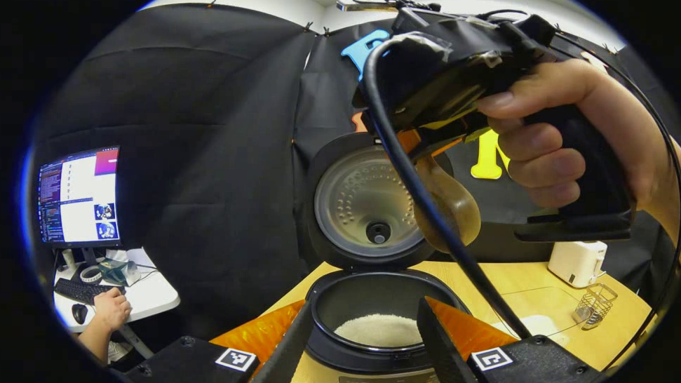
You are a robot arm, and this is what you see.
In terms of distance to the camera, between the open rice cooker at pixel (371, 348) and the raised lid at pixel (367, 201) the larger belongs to the raised lid.
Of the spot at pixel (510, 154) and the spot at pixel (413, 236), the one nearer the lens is the spot at pixel (510, 154).
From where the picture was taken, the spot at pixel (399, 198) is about 305 millimetres away.
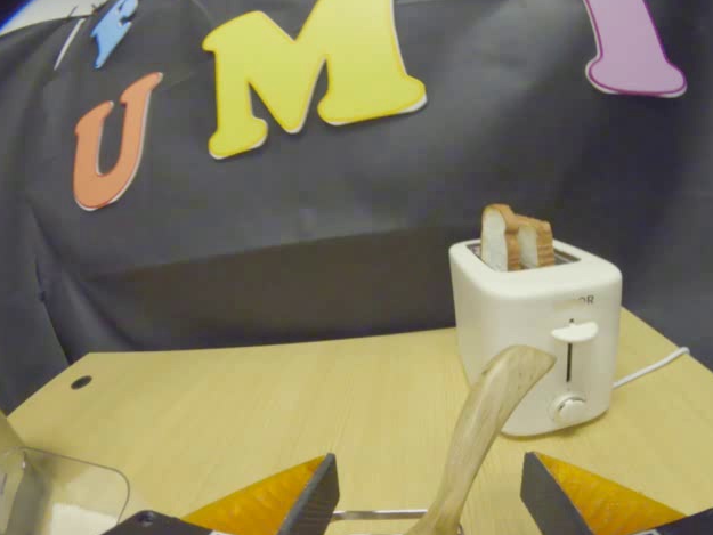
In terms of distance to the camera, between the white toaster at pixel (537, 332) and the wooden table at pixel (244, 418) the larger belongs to the wooden table.
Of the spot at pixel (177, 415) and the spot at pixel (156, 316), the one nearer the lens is the spot at pixel (177, 415).
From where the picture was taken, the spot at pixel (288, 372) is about 504 millimetres away.
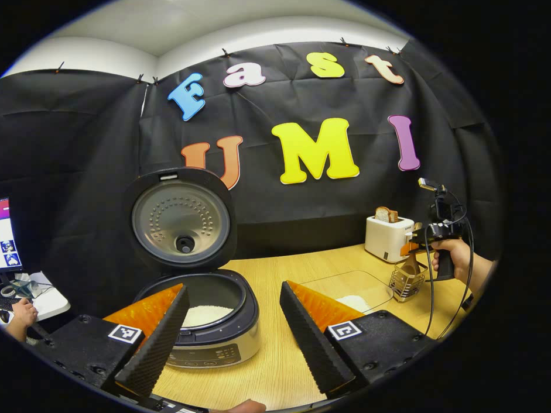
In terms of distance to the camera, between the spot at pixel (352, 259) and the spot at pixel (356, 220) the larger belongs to the spot at pixel (356, 220).
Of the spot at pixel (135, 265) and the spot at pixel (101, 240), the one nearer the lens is the spot at pixel (101, 240).
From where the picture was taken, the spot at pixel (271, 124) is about 730 millimetres away.
